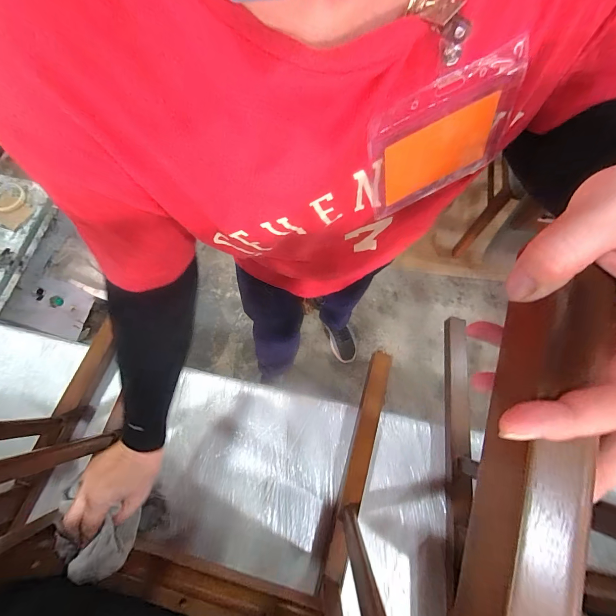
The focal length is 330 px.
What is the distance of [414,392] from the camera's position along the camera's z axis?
131.2 centimetres

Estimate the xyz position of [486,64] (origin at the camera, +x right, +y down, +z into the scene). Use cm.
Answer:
(9.9, -13.4, 18.2)

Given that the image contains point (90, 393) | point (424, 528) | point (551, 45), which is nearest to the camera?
point (551, 45)

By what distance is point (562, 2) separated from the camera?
0.175 metres

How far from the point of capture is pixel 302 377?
1.317 metres

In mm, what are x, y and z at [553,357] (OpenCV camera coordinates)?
(110, 22, 147)

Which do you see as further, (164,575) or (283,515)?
(283,515)

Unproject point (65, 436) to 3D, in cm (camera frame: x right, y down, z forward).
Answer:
(-41.8, 22.2, 56.8)

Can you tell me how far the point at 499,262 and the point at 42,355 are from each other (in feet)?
4.814

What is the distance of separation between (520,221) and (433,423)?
868 mm

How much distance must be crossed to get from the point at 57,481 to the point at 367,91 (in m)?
0.730

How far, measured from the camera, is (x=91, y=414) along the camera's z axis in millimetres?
604

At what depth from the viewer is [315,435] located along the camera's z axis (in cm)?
60.0

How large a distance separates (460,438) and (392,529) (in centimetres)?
18.9

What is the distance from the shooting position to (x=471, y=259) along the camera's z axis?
1.417m

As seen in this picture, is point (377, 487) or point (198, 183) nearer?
point (198, 183)

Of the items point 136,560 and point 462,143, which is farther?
point 136,560

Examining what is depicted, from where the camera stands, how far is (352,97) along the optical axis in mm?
180

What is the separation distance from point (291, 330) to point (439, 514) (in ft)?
1.567

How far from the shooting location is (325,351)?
136.8cm

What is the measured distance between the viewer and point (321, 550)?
534mm

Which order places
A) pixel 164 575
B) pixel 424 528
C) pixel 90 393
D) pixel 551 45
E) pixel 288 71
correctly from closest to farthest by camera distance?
pixel 288 71 < pixel 551 45 < pixel 164 575 < pixel 424 528 < pixel 90 393

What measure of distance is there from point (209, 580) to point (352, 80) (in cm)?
56.7
